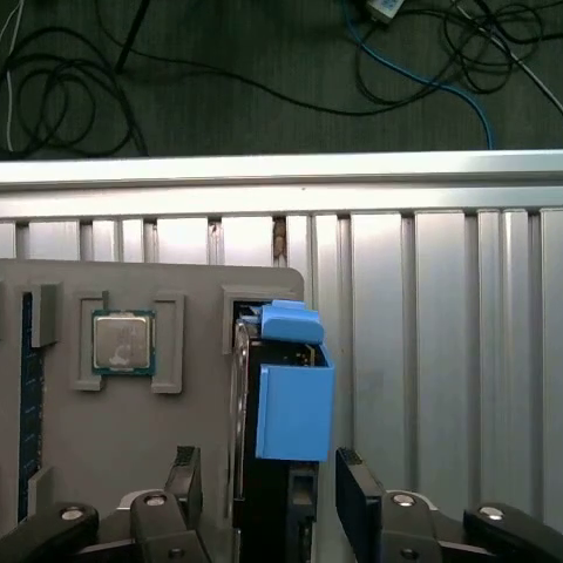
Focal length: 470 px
<question>Would the grey holder tray at (131, 440) get closer to the centre if the camera's view shifted right?
A: yes
B: no</question>
<answer>B</answer>
<question>Assuming the disk and the processor chip at (123, 343) were identical in real size, which would cover fewer pixels, the disk or the processor chip at (123, 343)?
A: the processor chip
B: the disk</question>
<answer>A</answer>
<question>To keep the processor chip at (123, 343) in the shot while discarding one half, left or right, which half goes?
A: left
B: right</question>
<answer>B</answer>
<question>Which way would a fan aimed from the disk at the processor chip at (123, 343) push the air, left or right as seen by the camera?
A: left
B: right</question>
<answer>A</answer>
<question>Which direction should the processor chip at (123, 343) be pushed, away from the camera or toward the camera, so it ends up the same distance from the lens as the disk?
A: away from the camera
B: toward the camera</question>
<answer>B</answer>
